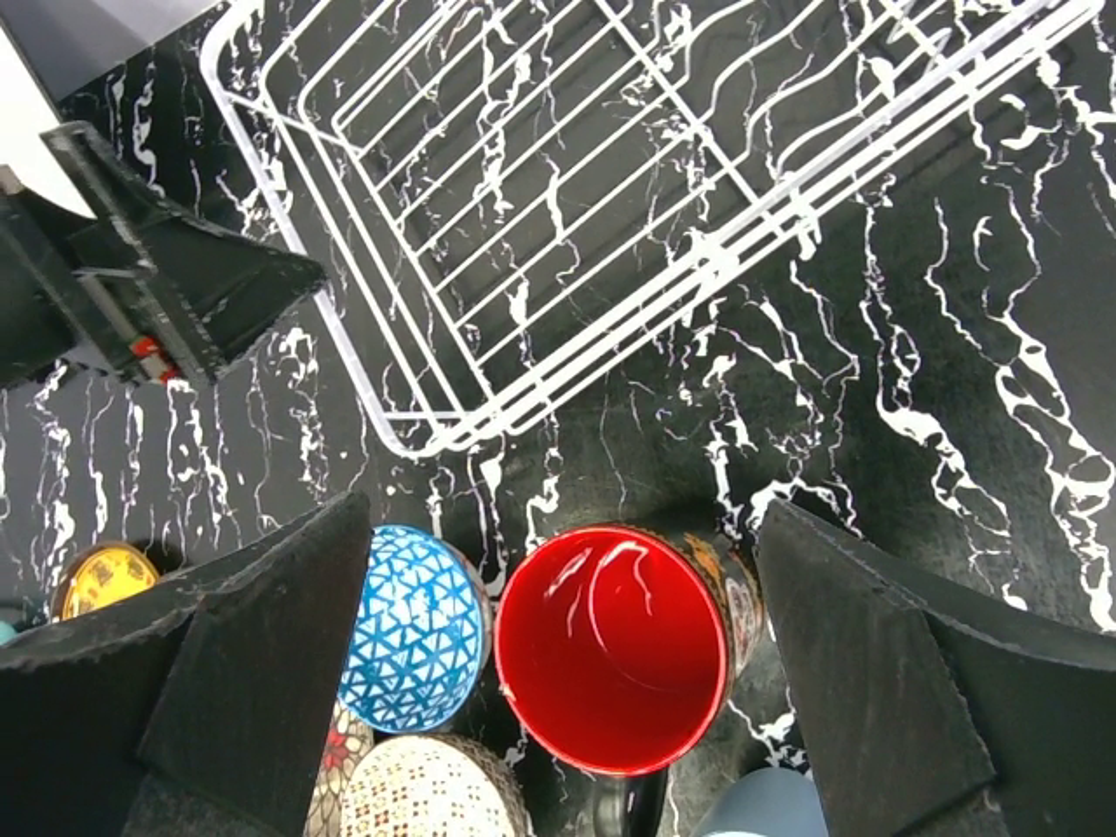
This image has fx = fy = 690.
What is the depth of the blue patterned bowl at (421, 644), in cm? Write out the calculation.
Real span ≈ 11.1 cm
Edges: (399, 733), (442, 543)
Span in the image = √((442 − 399)² + (733 − 543)²) = 195 px
Distance from the camera = focal length × real span ÷ span in the image = 690 × 11.1 ÷ 195 = 39.3 cm
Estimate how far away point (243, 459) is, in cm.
52.7
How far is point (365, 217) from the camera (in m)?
0.498
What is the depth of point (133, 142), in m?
0.610
